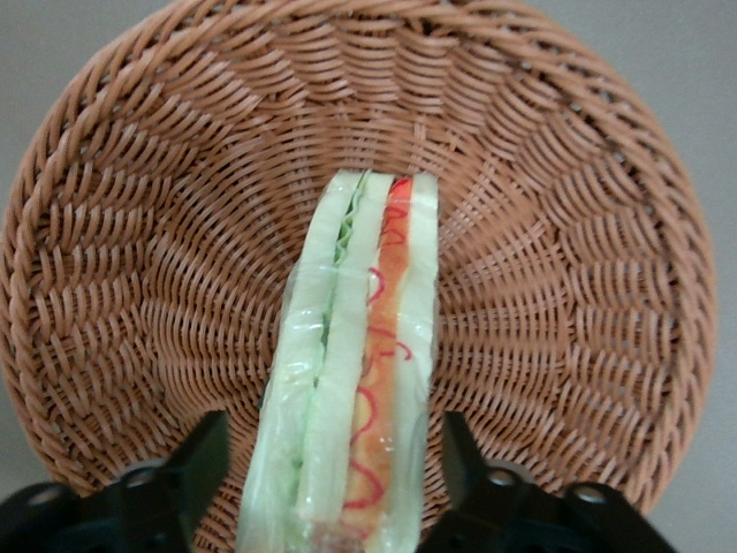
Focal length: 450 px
Operator: In the wrist camera image, what side-to-side and up-down translation aligns the tool tip with the sandwich at <358, 347>?
(1) right 0.8 cm, up 3.6 cm (2) right 0.8 cm, down 3.6 cm
Robot: 1
